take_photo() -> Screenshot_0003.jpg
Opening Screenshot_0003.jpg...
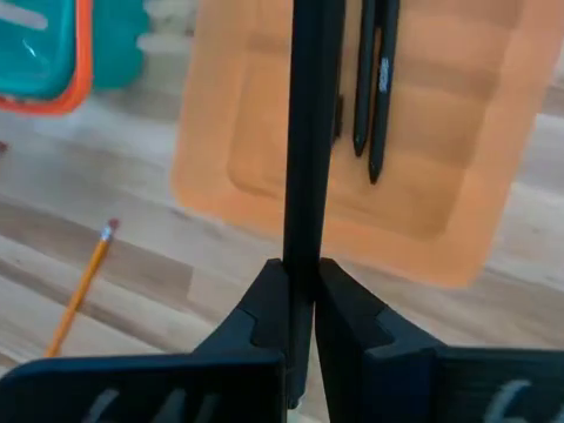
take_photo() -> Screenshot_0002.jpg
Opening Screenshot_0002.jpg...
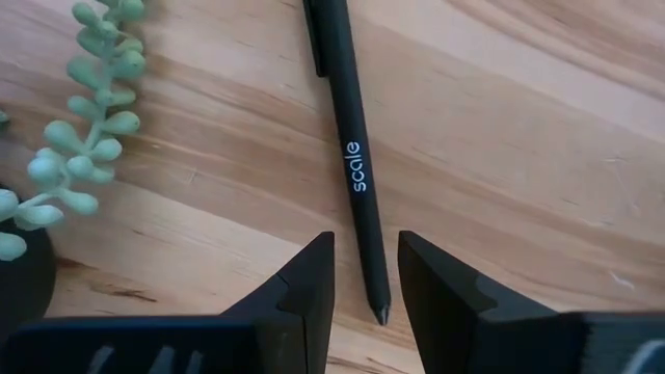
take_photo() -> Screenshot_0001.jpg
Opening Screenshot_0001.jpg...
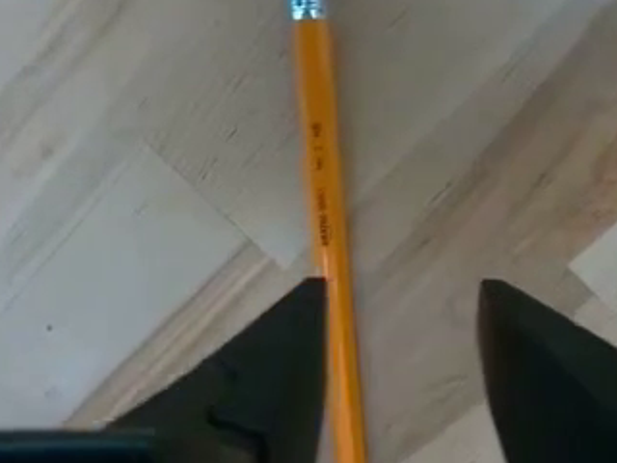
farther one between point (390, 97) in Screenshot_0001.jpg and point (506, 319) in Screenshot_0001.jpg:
Point (390, 97) in Screenshot_0001.jpg.
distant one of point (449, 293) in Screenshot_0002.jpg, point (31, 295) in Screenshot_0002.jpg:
Point (31, 295) in Screenshot_0002.jpg.
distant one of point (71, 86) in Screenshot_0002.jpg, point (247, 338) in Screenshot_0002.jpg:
Point (71, 86) in Screenshot_0002.jpg.
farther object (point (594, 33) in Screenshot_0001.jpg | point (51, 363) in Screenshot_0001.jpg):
Point (51, 363) in Screenshot_0001.jpg.
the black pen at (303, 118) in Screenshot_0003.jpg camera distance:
88 millimetres.
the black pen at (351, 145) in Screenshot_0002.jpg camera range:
118 millimetres.
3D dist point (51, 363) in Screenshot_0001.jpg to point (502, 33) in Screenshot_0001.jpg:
135 millimetres.
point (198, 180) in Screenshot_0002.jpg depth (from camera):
132 millimetres.
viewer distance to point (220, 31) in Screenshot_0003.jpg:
285 millimetres.
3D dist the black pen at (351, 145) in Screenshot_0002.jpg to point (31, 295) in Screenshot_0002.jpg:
127 millimetres.
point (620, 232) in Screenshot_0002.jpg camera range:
136 millimetres.
